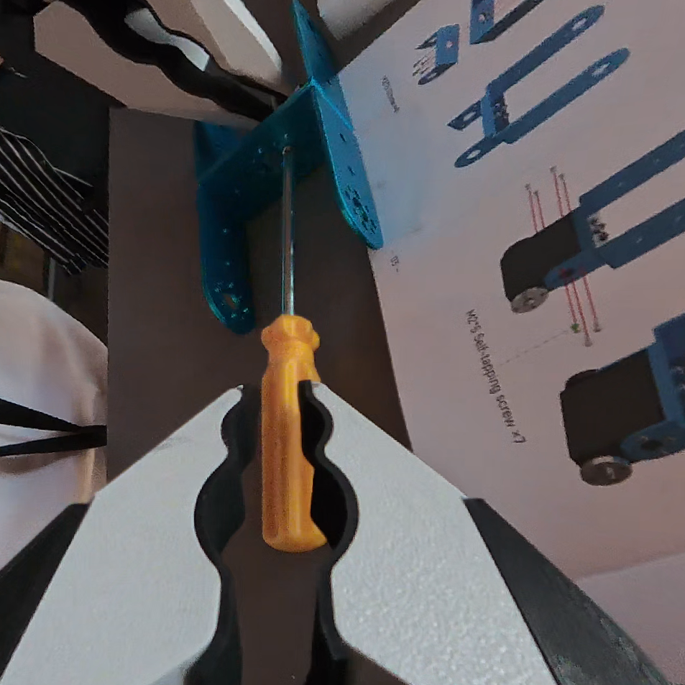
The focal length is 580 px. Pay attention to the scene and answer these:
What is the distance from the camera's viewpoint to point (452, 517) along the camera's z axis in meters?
0.090

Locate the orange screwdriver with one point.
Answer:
[290,428]

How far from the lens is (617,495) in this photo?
0.377 ft

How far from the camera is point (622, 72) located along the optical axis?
6.43 inches

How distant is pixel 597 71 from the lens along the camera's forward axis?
0.169 meters

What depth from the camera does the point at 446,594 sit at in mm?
76

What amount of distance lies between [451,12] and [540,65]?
54mm

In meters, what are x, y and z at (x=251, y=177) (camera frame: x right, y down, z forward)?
(-0.036, -0.058, 0.226)

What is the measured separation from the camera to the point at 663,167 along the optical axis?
0.141 metres

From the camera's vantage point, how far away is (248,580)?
0.517ft

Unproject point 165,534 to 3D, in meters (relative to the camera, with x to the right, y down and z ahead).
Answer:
(-0.027, 0.030, 0.082)

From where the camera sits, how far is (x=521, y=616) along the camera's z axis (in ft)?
0.239
